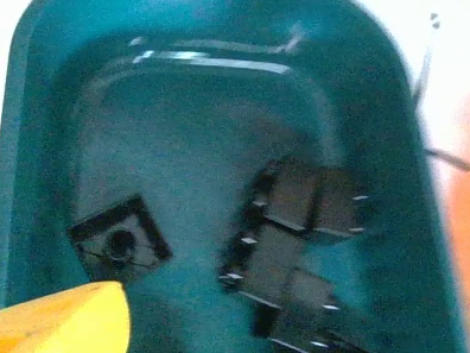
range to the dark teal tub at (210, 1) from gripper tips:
16 centimeters
